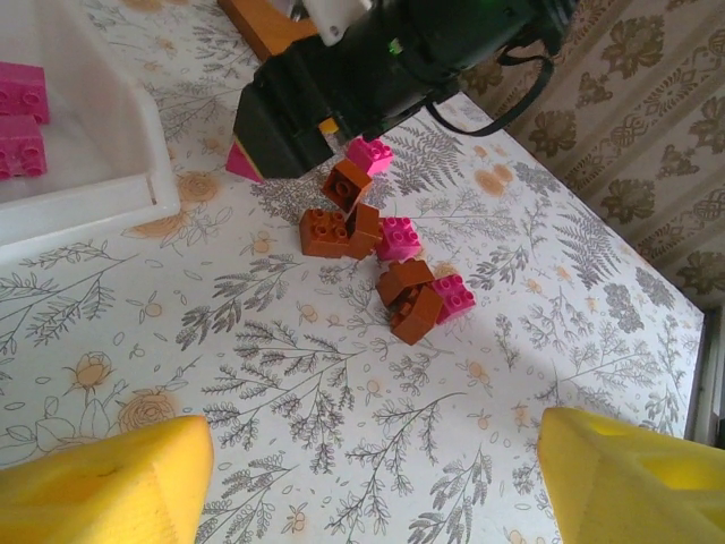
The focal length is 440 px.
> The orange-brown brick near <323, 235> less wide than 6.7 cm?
yes
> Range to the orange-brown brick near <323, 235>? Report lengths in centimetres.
About 32.8 cm.
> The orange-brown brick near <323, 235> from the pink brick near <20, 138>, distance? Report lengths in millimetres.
roughly 191 mm
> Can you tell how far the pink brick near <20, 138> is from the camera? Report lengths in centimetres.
Somewhere near 25.4 cm.
